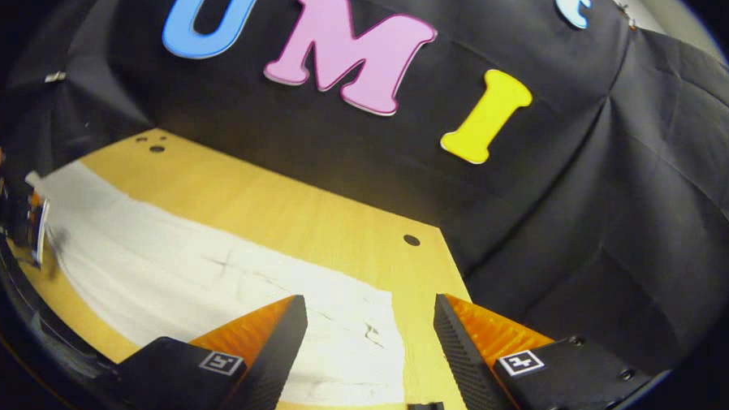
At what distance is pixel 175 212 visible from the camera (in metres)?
0.447

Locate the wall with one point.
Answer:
(622, 197)

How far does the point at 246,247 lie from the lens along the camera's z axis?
17.95 inches

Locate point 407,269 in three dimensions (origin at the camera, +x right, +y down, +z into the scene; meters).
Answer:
(0.104, 0.180, 0.607)

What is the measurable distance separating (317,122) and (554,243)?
0.854 meters

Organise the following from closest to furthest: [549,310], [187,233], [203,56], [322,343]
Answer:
[322,343] < [187,233] < [203,56] < [549,310]

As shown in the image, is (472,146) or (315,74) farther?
(472,146)

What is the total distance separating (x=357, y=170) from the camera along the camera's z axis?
2.444 feet

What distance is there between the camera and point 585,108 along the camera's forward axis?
0.582 m

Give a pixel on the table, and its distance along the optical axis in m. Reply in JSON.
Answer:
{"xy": [304, 213], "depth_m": 0.656}

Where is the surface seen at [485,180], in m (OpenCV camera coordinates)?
(0.384, -0.083, 0.761)

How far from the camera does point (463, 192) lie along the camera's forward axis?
79.4cm

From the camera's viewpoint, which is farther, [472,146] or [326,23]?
[472,146]

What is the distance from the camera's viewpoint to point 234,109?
0.615 meters

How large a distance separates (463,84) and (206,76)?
70.6cm

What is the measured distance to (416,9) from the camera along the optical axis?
44.6 cm

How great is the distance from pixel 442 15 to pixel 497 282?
95.5 centimetres

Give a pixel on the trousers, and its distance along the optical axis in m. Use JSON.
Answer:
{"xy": [199, 278], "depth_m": 0.337}

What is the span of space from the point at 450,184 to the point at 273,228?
539 mm

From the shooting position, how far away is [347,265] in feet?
1.780
